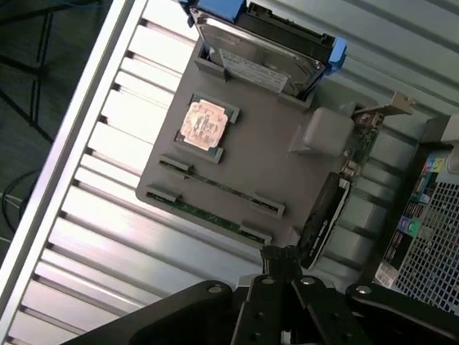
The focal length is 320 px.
The depth of the hard drive at (x=262, y=48) is 0.224m.
The depth of the processor chip is 0.347m.
For the processor chip, the width is 0.044m.
The straight-line distance between the processor chip at (x=205, y=120) and the hard drive at (x=262, y=48) is 0.141m.
